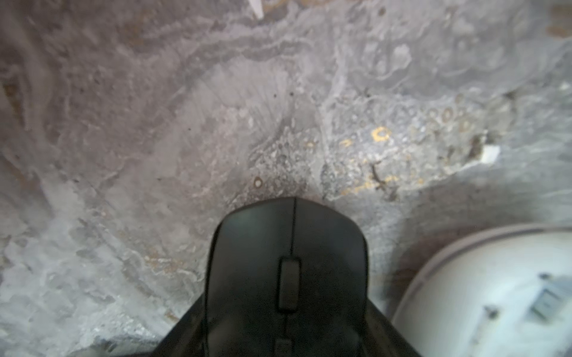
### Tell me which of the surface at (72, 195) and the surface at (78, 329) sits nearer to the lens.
the surface at (72, 195)

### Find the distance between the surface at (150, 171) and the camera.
7.1 centimeters

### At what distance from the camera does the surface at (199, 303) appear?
7.1 centimeters

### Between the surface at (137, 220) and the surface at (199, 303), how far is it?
3.8 centimeters

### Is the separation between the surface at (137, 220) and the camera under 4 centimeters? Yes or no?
no

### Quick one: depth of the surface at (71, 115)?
6.4 centimeters

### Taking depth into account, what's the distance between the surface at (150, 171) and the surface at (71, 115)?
2.7 centimeters

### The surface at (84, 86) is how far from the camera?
6.0 centimeters

